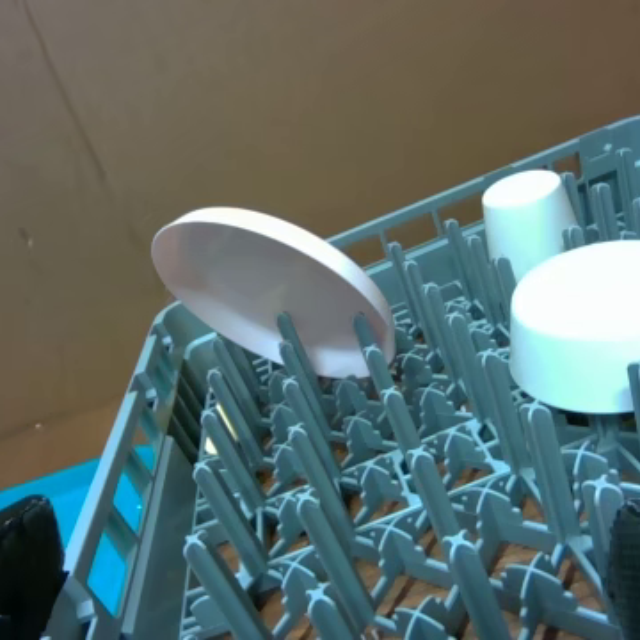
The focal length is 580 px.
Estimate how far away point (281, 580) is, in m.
0.31
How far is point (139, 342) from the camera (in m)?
0.64
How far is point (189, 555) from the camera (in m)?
0.24
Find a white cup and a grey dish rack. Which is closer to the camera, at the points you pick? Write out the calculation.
White cup: at (528, 214), depth ≈ 40.2 cm
Grey dish rack: at (395, 477), depth ≈ 34.6 cm
Depths: 34.6 < 40.2
Closer to the camera: grey dish rack
